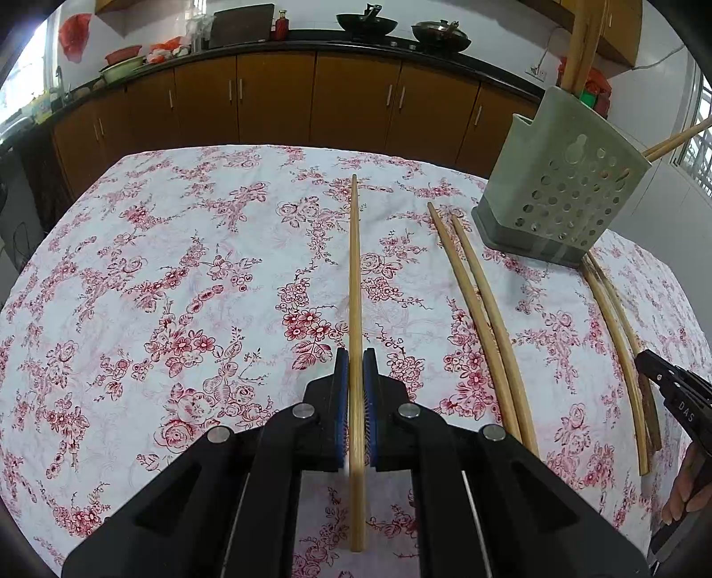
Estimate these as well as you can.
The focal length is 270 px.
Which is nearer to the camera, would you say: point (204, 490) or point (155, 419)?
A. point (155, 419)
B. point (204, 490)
B.
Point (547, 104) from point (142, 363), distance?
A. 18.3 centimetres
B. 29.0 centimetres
B.
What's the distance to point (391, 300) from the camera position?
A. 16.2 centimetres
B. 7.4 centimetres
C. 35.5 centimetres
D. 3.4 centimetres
A.
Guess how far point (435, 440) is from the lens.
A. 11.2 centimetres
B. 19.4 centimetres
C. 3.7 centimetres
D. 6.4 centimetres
D.
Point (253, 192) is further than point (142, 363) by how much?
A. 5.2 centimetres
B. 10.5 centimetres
B.
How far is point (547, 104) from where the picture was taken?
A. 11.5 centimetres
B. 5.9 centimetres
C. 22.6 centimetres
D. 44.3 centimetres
A.
